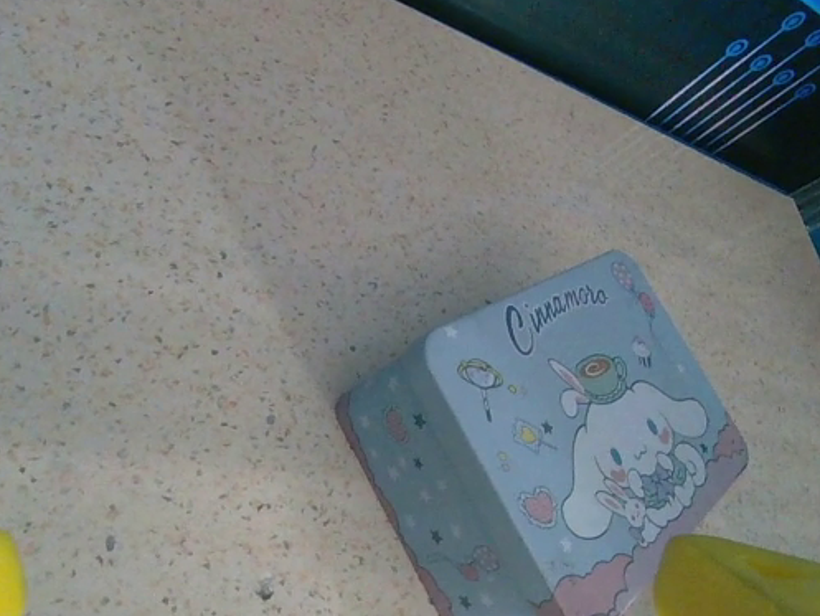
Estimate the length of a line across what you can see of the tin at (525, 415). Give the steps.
Physical span ~ 12.8 cm
Endpoints: (466, 316), (634, 598)
Span in the image = sqrt((634 - 466)**2 + (598 - 316)**2) = 328 px
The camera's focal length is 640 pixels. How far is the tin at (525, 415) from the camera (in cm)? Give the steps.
Depth = focal length * physical span / span in the image = 640 * 12.8 / 328 = 25.0 cm
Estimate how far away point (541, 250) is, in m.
0.44
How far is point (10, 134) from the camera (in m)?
0.29
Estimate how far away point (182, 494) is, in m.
0.26
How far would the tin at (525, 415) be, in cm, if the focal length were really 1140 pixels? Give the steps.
Depth = focal length * physical span / span in the image = 1140 * 12.8 / 328 = 44.5 cm
